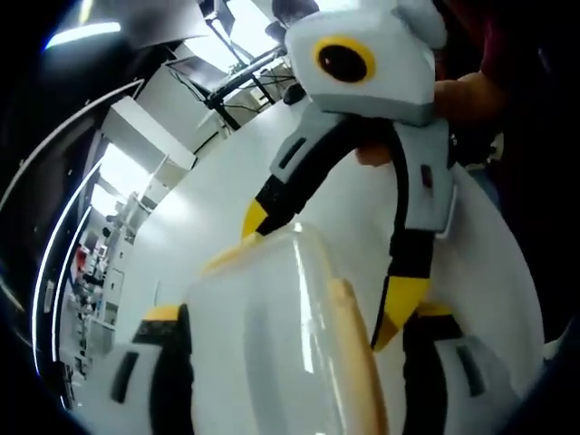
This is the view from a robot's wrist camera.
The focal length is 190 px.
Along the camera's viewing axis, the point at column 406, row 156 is 8 centimeters out.
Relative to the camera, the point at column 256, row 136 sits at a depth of 43 centimeters.
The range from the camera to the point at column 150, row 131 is 295 centimeters.
